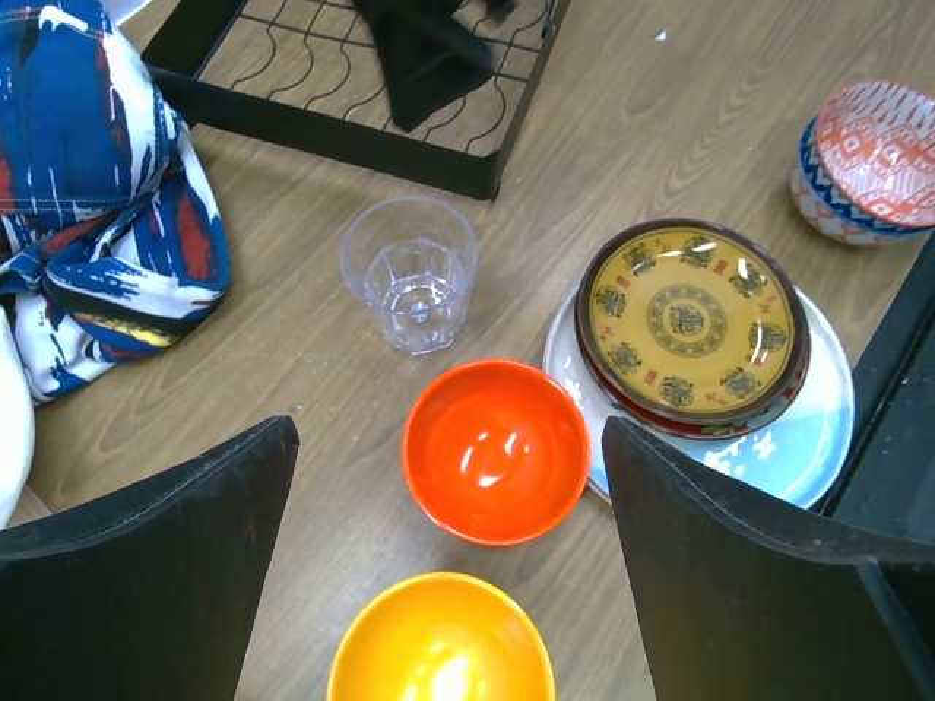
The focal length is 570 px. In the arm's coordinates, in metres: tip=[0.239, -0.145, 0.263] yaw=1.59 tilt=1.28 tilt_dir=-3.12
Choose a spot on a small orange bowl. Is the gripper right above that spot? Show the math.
Small orange bowl: pixel (494, 437)
Going straight down, the gripper lands at: (465, 523)
Error right in the picture ≈ 0.018 m
Error up in the picture ≈ 0.056 m
Picture right, in the arm's axes = (cos(yaw), sin(yaw)) = (cos(1.59), sin(1.59)) = (-0.019, 1.000)
Picture up, in the arm's axes = (-sin(yaw), cos(yaw)) = (-1.000, -0.019)
Move = error right * picture right + error up * picture up = 0.018 * (-0.019, 1.000) + 0.056 * (-1.000, -0.019) = (-0.056, 0.017) m
Goal = tip + move = (0.239, -0.145) + (-0.056, 0.017) = (0.183, -0.128) m
Distance to move = sqrt((-0.056)^2 + 0.017^2) = 0.059 m
Lined up (within 0.02 m)? 0.059 >= 0.02, so no
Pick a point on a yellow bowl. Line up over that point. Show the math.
Yellow bowl: pixel (443, 636)
Going straight down, the gripper lands at: (465, 523)
Error right in the picture ≈ -0.012 m
Error up in the picture ≈ -0.059 m
Picture right, in the arm's axes = (cos(yaw), sin(yaw)) = (cos(1.59), sin(1.59)) = (-0.019, 1.000)
Picture up, in the arm's axes = (-sin(yaw), cos(yaw)) = (-1.000, -0.019)
Move = error right * picture right + error up * picture up = -0.012 * (-0.019, 1.000) + (-0.059) * (-1.000, -0.019) = (0.059, -0.011) m
Goal = tip + move = (0.239, -0.145) + (0.059, -0.011) = (0.298, -0.156) m
Distance to move = sqrt(0.059^2 + (-0.011)^2) = 0.060 m
Lined up already (within 0.02 m)? 0.060 >= 0.02, so no
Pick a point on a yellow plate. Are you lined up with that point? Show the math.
Yellow plate: pixel (690, 322)
Going straight down, the gripper lands at: (465, 523)
Error right in the picture ≈ 0.155 m
Error up in the picture ≈ 0.135 m
Picture right, in the arm's axes = (cos(yaw), sin(yaw)) = (cos(1.59), sin(1.59)) = (-0.019, 1.000)
Picture up, in the arm's axes = (-sin(yaw), cos(yaw)) = (-1.000, -0.019)
Move = error right * picture right + error up * picture up = 0.155 * (-0.019, 1.000) + 0.135 * (-1.000, -0.019) = (-0.138, 0.152) m
Goal = tip + move = (0.239, -0.145) + (-0.138, 0.152) = (0.101, 0.007) m
Distance to move = sqrt((-0.138)^2 + 0.152^2) = 0.205 m
Lined up (within 0.02 m)? 0.205 >= 0.02, so no
